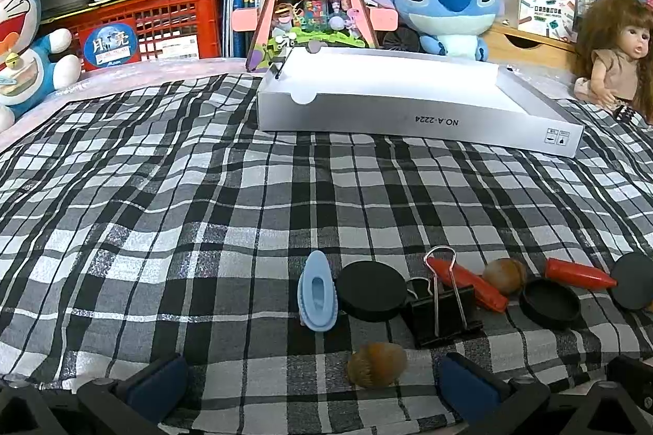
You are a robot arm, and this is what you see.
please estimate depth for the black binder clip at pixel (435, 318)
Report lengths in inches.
Approx. 6.2 in

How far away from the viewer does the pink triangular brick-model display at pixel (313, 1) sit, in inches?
Approx. 16.4 in

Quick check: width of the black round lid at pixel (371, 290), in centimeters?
Approx. 3.2 cm

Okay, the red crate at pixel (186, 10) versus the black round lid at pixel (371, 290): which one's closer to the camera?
The black round lid

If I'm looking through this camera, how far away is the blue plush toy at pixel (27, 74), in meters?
Approx. 0.396 m

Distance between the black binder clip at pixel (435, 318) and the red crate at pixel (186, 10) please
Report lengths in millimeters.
Approx. 563 mm

